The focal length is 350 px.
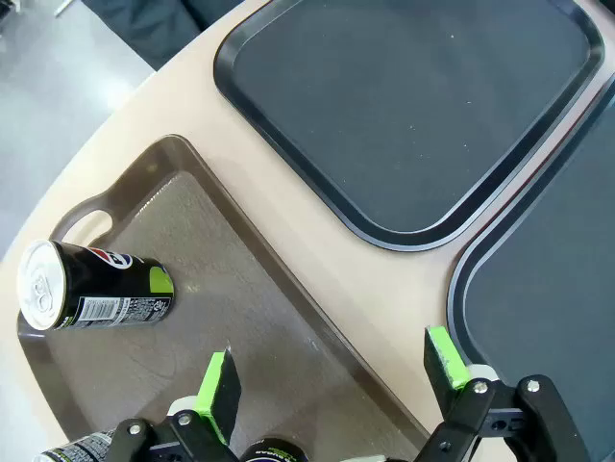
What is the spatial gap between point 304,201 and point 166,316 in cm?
14.2

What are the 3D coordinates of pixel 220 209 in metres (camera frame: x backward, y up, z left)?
(-0.260, 0.030, 0.072)

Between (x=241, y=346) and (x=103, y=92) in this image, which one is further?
(x=103, y=92)

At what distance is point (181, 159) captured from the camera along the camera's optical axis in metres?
0.27

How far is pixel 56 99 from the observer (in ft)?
3.67

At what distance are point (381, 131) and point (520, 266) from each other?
5.65 inches

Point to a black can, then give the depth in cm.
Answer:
(91, 287), 16.7 cm

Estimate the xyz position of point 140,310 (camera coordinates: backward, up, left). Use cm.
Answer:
(-21.7, -4.3, 12.0)

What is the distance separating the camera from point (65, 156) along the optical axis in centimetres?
107.0

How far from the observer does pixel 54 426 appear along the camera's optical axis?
0.27m

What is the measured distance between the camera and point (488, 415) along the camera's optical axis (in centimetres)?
8.4

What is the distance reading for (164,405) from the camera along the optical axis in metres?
0.25

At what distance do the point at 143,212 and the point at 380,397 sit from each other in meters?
0.24

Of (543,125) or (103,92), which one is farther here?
(103,92)

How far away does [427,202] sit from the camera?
23.8 cm

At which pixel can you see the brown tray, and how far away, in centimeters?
(240,289), 25.1 centimeters

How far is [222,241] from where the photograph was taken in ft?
0.84

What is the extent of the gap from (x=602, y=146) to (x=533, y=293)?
150 mm
